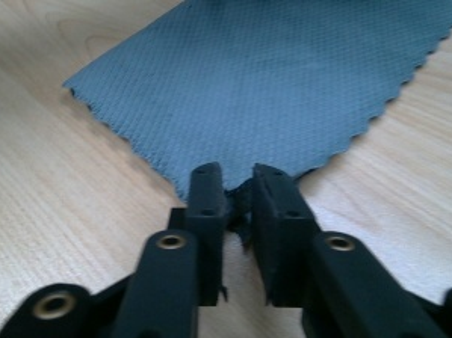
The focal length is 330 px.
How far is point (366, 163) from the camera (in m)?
0.12
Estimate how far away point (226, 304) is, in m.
0.10
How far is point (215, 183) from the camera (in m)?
0.09
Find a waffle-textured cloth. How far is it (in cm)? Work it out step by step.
Position in the image: (248, 82)
Endpoints: (96, 116), (430, 52)
Apparent span = sqrt((430 - 96)^2 + (116 - 52)^2) = 340 px
Actual span ≈ 15.9 cm
Distance from the camera = focal length * actual span / apparent span = 330 * 15.9 / 340 = 15.4 cm
